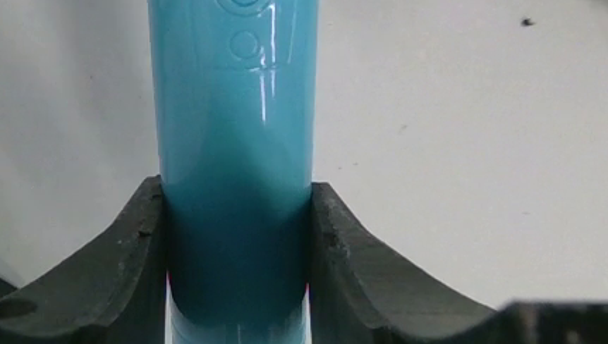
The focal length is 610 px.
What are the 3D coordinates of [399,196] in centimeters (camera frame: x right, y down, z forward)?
(3.7, 0.9, 24.1)

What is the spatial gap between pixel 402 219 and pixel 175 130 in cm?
14.4

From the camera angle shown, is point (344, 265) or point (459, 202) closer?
point (344, 265)

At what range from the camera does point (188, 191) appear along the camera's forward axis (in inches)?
4.75

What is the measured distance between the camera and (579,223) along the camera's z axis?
0.254 metres

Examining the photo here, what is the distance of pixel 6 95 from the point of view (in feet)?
0.698

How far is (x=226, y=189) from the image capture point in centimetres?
11.8

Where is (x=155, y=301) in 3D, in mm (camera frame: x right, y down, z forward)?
(-25, 22, 103)

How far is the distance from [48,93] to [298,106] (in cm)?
13.5

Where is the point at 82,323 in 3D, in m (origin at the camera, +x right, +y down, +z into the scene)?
(-0.025, 0.017, 0.068)

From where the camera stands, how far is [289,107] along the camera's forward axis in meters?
0.117

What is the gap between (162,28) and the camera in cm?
10.9

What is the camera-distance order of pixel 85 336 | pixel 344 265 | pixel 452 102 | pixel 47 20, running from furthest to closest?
1. pixel 452 102
2. pixel 47 20
3. pixel 344 265
4. pixel 85 336

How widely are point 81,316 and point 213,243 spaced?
5.2 centimetres

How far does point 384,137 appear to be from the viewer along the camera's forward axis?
236 millimetres

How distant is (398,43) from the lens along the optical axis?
0.755ft

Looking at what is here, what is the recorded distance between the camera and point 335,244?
0.347 feet

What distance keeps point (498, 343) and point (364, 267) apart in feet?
0.171

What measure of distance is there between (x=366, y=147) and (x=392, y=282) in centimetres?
15.0

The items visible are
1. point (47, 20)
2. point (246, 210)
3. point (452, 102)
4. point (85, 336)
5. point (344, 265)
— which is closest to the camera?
point (85, 336)

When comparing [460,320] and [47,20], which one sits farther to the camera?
[47,20]

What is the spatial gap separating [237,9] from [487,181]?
167mm

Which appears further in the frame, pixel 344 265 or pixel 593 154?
pixel 593 154
